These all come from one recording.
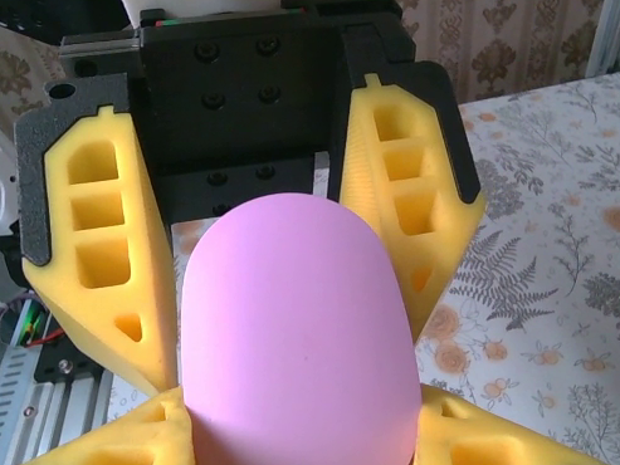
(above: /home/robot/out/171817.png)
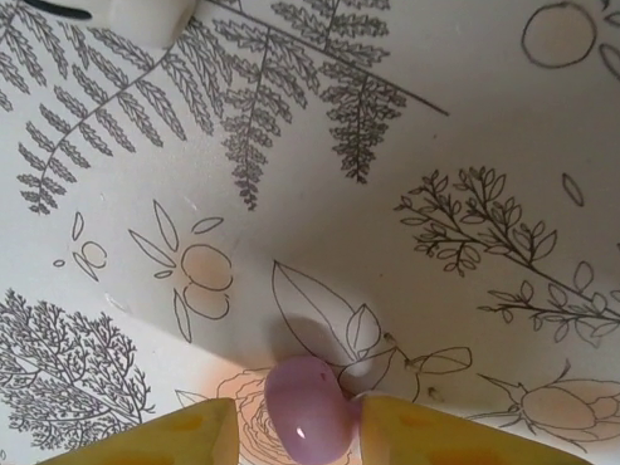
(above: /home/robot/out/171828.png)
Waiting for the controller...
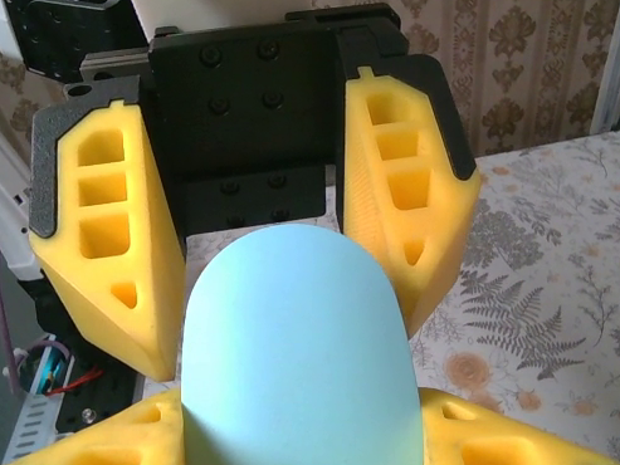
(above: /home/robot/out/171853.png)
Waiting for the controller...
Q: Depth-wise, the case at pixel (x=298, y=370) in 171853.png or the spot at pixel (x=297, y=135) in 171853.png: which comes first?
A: case at pixel (x=298, y=370) in 171853.png
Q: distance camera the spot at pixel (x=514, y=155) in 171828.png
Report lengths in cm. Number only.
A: 7.0
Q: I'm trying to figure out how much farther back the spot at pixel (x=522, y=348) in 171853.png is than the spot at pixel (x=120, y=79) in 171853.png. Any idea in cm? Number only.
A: 34.9
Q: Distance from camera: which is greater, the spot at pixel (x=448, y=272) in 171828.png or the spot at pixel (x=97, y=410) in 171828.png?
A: spot at pixel (x=97, y=410) in 171828.png
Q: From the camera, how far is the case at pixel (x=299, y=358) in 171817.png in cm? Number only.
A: 8.0
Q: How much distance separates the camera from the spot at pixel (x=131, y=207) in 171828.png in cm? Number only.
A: 9.0
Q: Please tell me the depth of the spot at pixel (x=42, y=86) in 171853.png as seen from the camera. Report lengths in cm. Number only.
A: 65.8
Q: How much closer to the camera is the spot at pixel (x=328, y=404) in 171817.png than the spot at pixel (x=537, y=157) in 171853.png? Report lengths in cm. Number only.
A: 65.4
